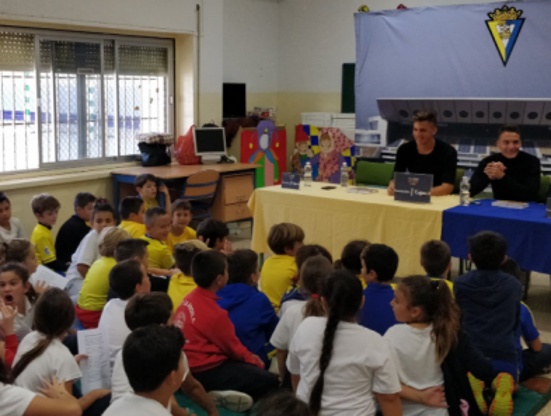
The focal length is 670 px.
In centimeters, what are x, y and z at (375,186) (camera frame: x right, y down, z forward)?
(85, -19, 590)

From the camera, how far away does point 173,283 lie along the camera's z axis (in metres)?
3.48

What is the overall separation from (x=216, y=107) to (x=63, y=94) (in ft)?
6.57

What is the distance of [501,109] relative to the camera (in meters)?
7.37

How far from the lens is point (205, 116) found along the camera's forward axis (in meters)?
7.88

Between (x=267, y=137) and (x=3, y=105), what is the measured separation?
134 inches

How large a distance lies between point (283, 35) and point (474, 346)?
23.0 feet

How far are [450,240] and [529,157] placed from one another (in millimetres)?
933

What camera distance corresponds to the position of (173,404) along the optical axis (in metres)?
2.59

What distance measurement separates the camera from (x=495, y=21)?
23.6 ft

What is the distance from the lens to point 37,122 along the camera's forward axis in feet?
21.0

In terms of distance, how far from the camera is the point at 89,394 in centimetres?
276

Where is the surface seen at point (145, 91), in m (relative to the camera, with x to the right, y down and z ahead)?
(-1.50, -1.34, 7.57)

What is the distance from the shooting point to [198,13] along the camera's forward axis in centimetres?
756

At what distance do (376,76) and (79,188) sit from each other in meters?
3.72

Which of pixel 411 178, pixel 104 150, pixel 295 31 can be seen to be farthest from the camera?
pixel 295 31

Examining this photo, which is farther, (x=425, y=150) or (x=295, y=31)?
(x=295, y=31)

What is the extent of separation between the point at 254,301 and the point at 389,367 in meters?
0.96

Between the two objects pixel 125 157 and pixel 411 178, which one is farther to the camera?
pixel 125 157

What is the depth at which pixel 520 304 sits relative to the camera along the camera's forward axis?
3.44 meters

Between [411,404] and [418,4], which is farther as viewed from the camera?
[418,4]

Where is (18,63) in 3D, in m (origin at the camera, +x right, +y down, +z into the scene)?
(-2.45, -1.38, 6.16)

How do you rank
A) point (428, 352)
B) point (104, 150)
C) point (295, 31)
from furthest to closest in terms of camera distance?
point (295, 31) → point (104, 150) → point (428, 352)
